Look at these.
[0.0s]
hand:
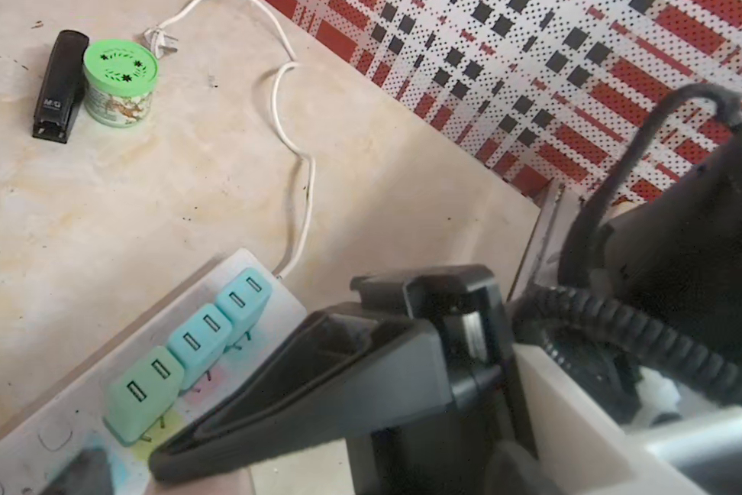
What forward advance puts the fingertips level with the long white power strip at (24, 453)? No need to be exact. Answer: ~14cm.
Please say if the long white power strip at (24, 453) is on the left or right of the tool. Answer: Left.
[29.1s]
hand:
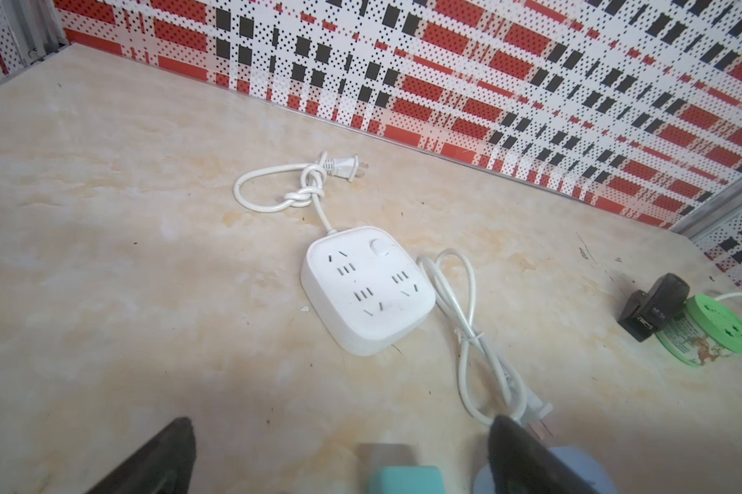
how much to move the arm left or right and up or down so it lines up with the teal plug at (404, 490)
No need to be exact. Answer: 4cm to the right, then 9cm down.
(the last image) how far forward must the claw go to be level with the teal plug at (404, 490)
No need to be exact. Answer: ~4cm.
